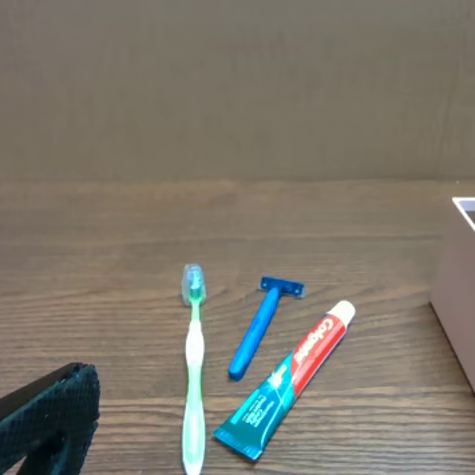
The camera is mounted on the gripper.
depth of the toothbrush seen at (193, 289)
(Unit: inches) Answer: Its depth is about 14.6 inches.
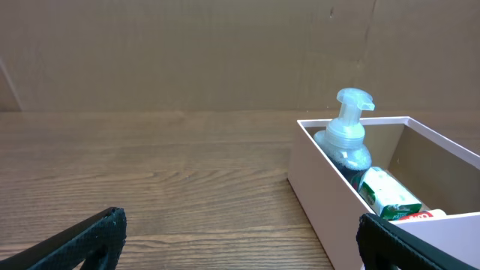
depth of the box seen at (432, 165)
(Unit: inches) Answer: Its depth is about 13.3 inches.
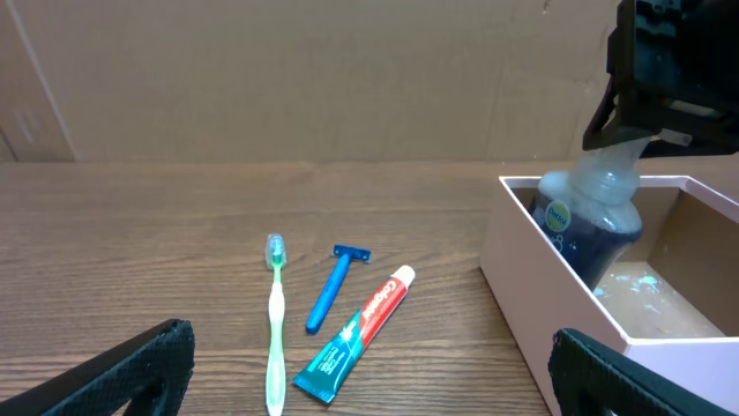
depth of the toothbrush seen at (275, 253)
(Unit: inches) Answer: Its depth is about 14.6 inches.
